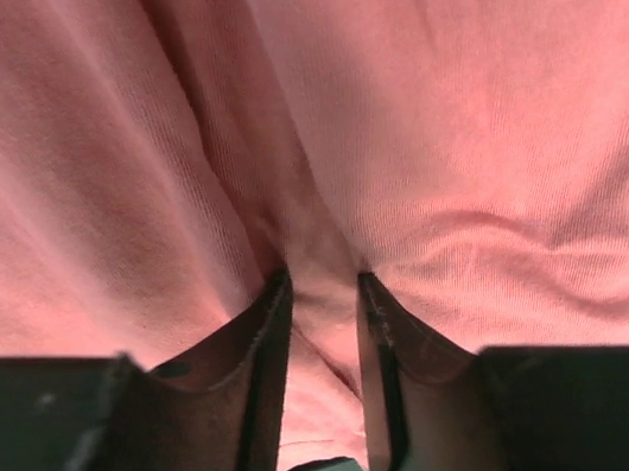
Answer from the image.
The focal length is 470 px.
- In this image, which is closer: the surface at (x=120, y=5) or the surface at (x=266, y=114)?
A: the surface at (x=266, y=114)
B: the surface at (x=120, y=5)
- B: the surface at (x=120, y=5)
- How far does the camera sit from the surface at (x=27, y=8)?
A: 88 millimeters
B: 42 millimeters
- A: 88 millimeters
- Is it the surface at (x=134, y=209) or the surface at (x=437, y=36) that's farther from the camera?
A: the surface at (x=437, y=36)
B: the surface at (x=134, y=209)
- B: the surface at (x=134, y=209)
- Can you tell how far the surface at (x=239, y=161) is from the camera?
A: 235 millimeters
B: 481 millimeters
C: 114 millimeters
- C: 114 millimeters
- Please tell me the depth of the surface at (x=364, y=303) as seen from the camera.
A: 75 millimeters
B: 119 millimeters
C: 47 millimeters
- B: 119 millimeters
